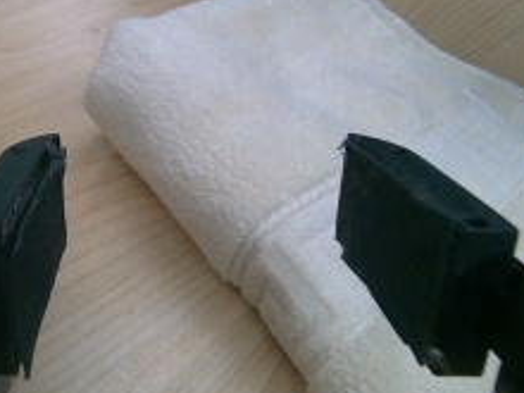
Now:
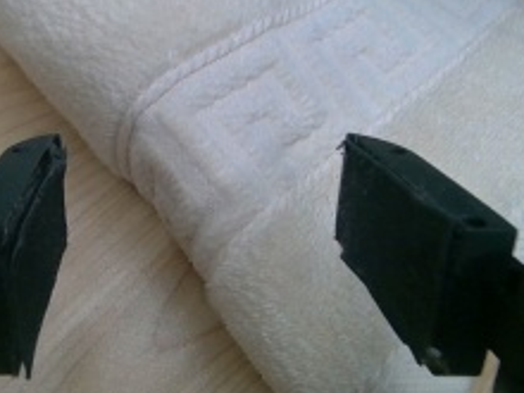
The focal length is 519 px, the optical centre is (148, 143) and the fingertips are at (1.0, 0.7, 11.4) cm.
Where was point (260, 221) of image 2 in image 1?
[357, 333]
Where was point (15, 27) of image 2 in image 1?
[154, 158]
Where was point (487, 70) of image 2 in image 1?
out of view
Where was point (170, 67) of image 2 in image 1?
[284, 205]
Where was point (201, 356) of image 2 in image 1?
out of view
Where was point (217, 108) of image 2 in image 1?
[321, 239]
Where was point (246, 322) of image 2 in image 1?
out of view
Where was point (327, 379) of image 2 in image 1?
out of view
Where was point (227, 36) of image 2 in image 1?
[325, 181]
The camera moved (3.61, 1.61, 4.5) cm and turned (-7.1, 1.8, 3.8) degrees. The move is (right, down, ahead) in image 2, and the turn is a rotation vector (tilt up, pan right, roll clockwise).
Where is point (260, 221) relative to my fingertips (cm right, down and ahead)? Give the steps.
In image 1: (357, 333)
Lens distortion: small
Without the rotation = (357, 333) rotated by (7.1, -1.8, -3.8) degrees = (341, 248)
Shift in x = 341 - 260 = 81 px
Pixels from centre = 341 - 148 = 193 px
Depth = (focal length · move right - pixels from centre · move ahead) / shift = (519 · 3.61 - 193 · 4.5) / 81 = (1873.59 - 868.5) / 81 = 1005.09 / 81 = 12.4 cm
Right of the camera = (x - centre x) · depth / focal length = (260 - 148) · 12.4 / 519 = 2.7 cm
Down from the camera = (y - centre y) · depth / focal length = (221 - 143) · 12.4 / 519 = 1.9 cm
Offset = (right, down, depth) - fingertips = (2.7, 1.9, 12.4) - (1.0, 0.7, 11.4) = (1.7, 1.2, 1.0) cm
Between the fingers? maybe
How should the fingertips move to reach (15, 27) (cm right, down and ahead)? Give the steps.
In image 1: (154, 158)
Lens distortion: small
Without the rotation = (154, 158) rotated by (7.1, -1.8, -3.8) degrees = (137, 94)
Shift in x = 137 - 15 = 122 px
Pixels from centre = 137 - 148 = -11 px
Depth = (focal length · move right - pixels from centre · move ahead) / shift = (519 · 3.61 - (-11) · 4.5) / 122 = (1873.59 - (-49.5)) / 122 = 1923.09 / 122 = 15.8 cm
Right of the camera = (x - centre x) · depth / focal length = (15 - 148) · 15.8 / 519 = -4.0 cm
Down from the camera = (y - centre y) · depth / focal length = (27 - 143) · 15.8 / 519 = -3.5 cm
Offset = (right, down, depth) - fingertips = (-4.0, -3.5, 15.8) - (1.0, 0.7, 11.4) = (-5.0, -4.2, 4.4) cm
Between the fingers? no
